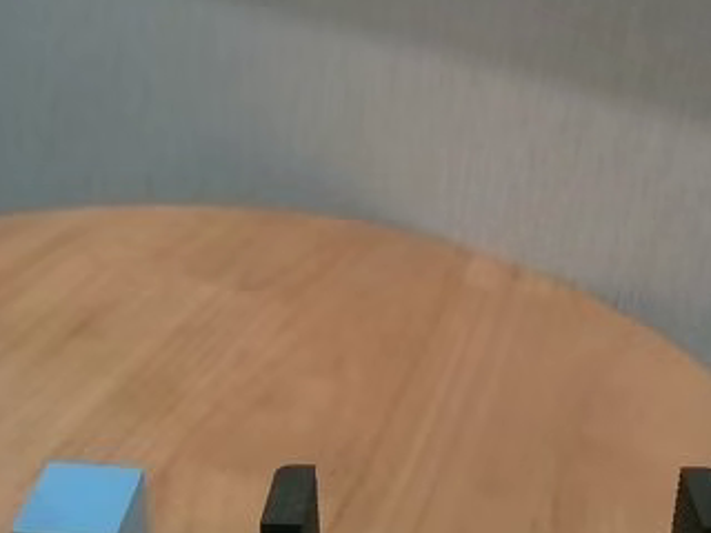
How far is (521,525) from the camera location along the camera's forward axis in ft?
1.141

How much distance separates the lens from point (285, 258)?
1.751 ft

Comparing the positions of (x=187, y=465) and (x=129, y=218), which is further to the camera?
(x=129, y=218)

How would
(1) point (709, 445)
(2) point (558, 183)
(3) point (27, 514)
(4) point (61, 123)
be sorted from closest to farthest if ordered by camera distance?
1. (3) point (27, 514)
2. (1) point (709, 445)
3. (2) point (558, 183)
4. (4) point (61, 123)

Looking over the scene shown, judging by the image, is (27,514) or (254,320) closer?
(27,514)

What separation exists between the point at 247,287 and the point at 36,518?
250 millimetres

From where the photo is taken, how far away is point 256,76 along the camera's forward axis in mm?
609

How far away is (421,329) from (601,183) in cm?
13.4

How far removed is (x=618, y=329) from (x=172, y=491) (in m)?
0.258

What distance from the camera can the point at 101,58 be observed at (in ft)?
2.258

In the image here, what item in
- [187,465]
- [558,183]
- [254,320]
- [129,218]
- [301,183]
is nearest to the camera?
[187,465]

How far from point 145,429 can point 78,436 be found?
0.089 feet

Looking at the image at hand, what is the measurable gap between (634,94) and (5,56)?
53.2cm

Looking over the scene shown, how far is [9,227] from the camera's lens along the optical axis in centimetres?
54.8

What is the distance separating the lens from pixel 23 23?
72.3 cm

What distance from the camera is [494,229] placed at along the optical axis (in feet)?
1.789

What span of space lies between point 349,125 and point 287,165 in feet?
0.216

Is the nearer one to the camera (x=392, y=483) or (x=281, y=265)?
(x=392, y=483)

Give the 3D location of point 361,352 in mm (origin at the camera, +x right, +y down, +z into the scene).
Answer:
(4, 44, 452)

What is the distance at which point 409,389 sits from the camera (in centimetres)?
42.5

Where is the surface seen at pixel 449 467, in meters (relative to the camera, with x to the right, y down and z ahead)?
(0.041, 0.087, 0.377)

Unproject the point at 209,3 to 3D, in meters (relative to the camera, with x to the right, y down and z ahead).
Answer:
(-0.098, -0.179, 0.607)

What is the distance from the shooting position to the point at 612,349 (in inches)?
18.29
